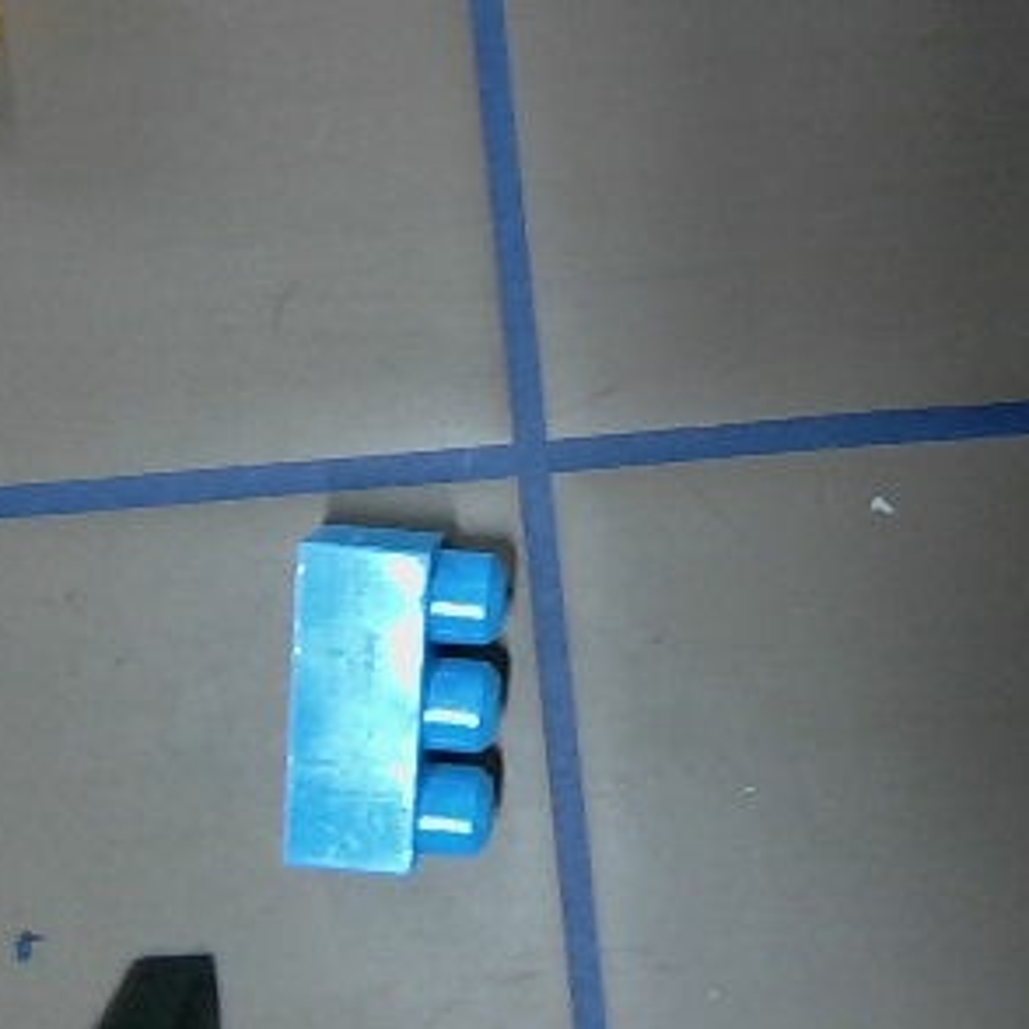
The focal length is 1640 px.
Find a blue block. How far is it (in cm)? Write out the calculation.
Pixel: (376, 705)
Endpoints: (382, 869), (404, 534)
Apparent span = √((404 - 382)² + (869 - 534)²) = 336 px
Physical span ≈ 9.9 cm
Distance from the camera = focal length · physical span / apparent span = 1640 · 9.9 / 336 = 48.3 cm
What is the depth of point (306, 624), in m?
0.471
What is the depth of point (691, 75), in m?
0.479
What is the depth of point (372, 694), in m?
0.471
